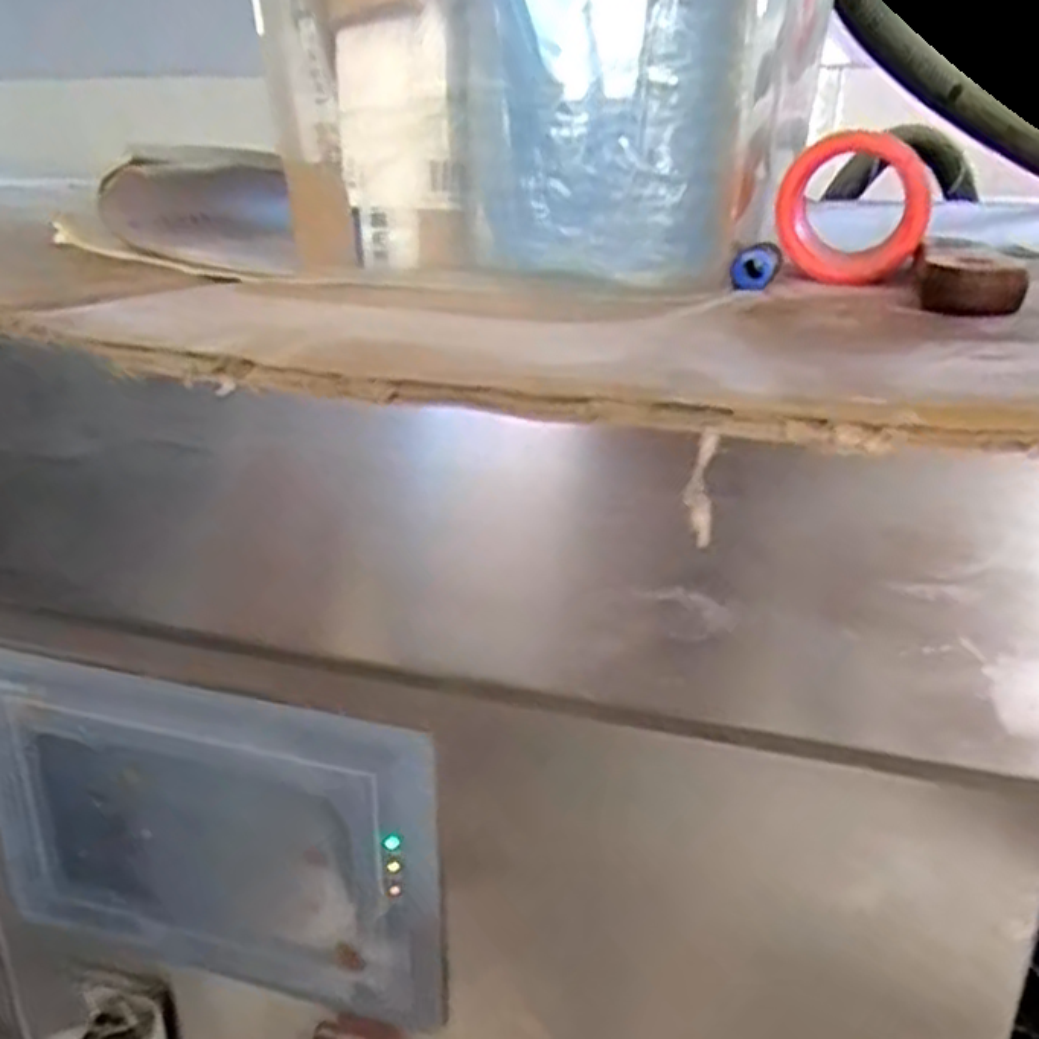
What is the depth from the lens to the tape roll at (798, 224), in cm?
35.8
